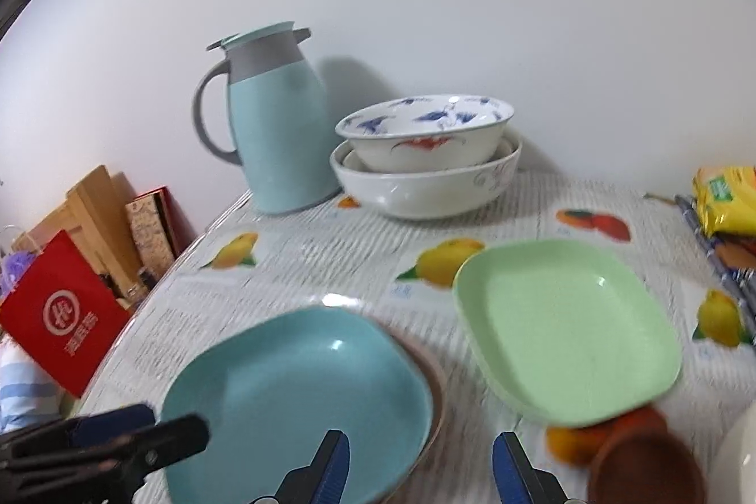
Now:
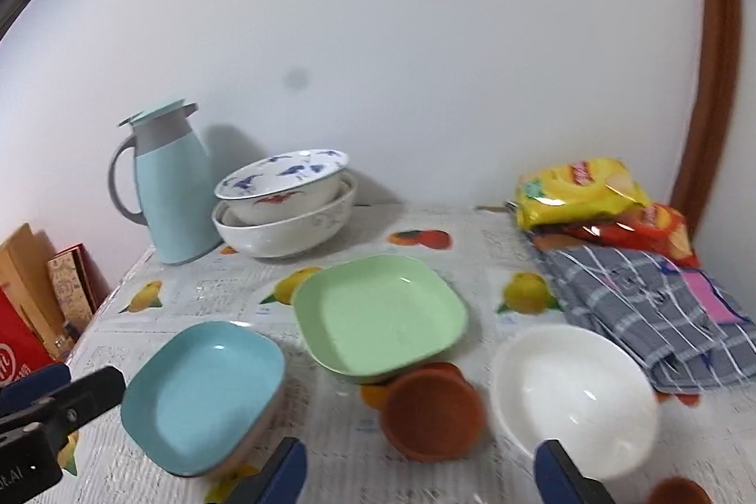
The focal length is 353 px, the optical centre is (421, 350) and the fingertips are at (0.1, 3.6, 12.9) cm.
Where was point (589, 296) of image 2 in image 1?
out of view
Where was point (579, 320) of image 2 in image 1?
out of view
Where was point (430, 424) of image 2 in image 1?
out of view
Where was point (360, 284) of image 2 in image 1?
[537, 275]
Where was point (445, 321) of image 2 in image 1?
[655, 348]
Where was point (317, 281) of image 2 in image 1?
[481, 261]
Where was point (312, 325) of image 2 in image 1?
[479, 326]
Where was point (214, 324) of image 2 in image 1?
[326, 310]
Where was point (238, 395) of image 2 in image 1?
[365, 417]
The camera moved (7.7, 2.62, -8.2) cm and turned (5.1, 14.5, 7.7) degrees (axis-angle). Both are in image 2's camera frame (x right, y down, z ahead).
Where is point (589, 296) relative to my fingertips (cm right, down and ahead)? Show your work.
Same point in image 1: out of view, so can't triangulate
Estimated depth ≈ 29.5 cm
Right of the camera ≈ 15.4 cm
Down from the camera ≈ -5.0 cm
From the fingertips = (right, down, depth) - fingertips = (15.4, -5.0, 29.5) - (0.1, 3.6, 12.9) = (15.3, -8.6, 16.6) cm
Between the fingers? no
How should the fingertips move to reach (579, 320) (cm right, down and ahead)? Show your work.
Same point in image 1: out of view, so can't triangulate
Estimated depth ≈ 31.1 cm
Right of the camera ≈ 15.1 cm
Down from the camera ≈ -2.9 cm
From the fingertips = (right, down, depth) - fingertips = (15.1, -2.9, 31.1) - (0.1, 3.6, 12.9) = (15.0, -6.5, 18.2) cm
Between the fingers? no
